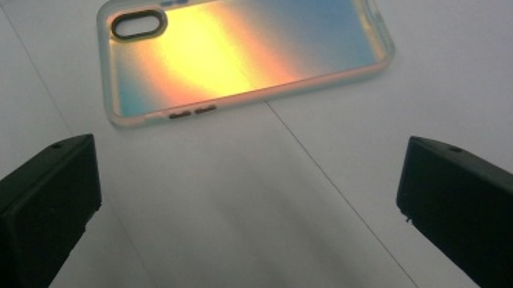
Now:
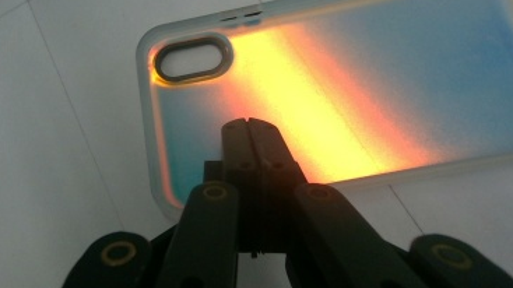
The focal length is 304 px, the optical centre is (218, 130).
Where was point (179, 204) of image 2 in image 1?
[124, 117]
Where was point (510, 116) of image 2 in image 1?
[345, 56]
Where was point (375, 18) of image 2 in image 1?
out of view
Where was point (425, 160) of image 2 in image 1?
[293, 84]
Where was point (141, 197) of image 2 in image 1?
[98, 118]
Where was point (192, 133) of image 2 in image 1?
[136, 73]
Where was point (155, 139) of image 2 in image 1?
[110, 78]
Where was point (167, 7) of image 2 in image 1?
out of view
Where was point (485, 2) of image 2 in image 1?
out of view
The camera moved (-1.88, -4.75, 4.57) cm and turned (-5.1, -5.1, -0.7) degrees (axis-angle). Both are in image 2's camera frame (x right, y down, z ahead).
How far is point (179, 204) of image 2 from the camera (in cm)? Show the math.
In image 1: (124, 117)
Lens distortion: small
With the camera's turn undone = (124, 117) rotated by (5.1, 5.1, 0.7) degrees = (153, 89)
Shift in y = 89 − 204 = -115 px
Pixels from centre = 89 − 130 = -41 px
Depth = (focal length × move down − pixels from centre × move ahead) / shift = (304 × (-4.75) − (-41) × 4.57) / (-115) = (-1444 − (-187.37)) / (-115) = -1256.63 / (-115) = 10.9 cm
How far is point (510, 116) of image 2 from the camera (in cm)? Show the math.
In image 1: (345, 56)
Lens distortion: small
With the camera's turn undone = (345, 56) rotated by (5.1, 5.1, 0.7) degrees = (383, 25)
Shift in x = 383 − 510 = -127 px
Pixels from centre = 383 − 218 = 165 px
Depth = (focal length × move right − pixels from centre × move ahead) / shift = (304 × (-1.88) − 165 × 4.57) / (-127) = (-571.52 − 754.05) / (-127) = -1325.57 / (-127) = 10.4 cm
